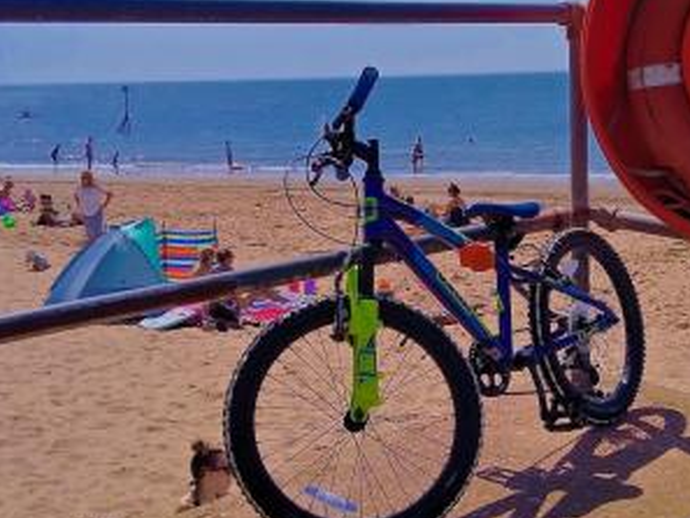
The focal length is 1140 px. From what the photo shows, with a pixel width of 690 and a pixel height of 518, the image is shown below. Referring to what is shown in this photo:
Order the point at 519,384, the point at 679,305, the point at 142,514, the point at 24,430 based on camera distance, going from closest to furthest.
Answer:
the point at 519,384 < the point at 142,514 < the point at 24,430 < the point at 679,305

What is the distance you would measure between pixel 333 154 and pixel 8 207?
73.9 feet

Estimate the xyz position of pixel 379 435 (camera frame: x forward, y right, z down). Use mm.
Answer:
(3571, 111, 549)

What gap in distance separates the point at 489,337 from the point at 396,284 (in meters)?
8.01

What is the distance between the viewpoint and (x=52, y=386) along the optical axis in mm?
9489

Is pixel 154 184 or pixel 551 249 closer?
pixel 551 249

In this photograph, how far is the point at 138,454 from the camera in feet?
25.2

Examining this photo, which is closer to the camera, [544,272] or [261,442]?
[261,442]

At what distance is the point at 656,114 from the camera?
297 cm

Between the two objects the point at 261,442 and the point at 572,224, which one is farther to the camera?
the point at 572,224

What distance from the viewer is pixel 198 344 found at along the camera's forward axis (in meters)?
10.7

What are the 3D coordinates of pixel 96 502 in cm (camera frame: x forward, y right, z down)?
(680, -142, 140)

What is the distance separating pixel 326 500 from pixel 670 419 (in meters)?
1.38

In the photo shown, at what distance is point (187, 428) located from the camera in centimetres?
820

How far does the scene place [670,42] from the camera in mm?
2968

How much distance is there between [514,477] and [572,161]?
110 cm

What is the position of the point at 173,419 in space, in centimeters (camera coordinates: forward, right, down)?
(844, -123, 115)

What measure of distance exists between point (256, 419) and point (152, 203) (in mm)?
25291

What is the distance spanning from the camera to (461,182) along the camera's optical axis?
3600 centimetres

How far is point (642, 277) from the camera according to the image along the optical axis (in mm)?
13573

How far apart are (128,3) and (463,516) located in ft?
5.03

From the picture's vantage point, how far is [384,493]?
3.22 m

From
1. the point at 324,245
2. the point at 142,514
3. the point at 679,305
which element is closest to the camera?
the point at 142,514
